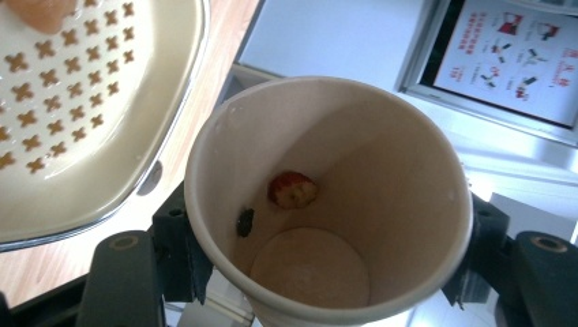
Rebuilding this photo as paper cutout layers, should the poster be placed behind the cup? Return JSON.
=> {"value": "yes"}
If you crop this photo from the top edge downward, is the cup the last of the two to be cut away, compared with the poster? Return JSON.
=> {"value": "yes"}
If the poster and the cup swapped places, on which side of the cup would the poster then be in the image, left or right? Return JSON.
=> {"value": "left"}
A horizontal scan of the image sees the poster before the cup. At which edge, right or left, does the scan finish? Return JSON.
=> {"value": "left"}
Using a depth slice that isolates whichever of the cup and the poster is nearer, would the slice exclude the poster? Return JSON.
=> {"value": "yes"}
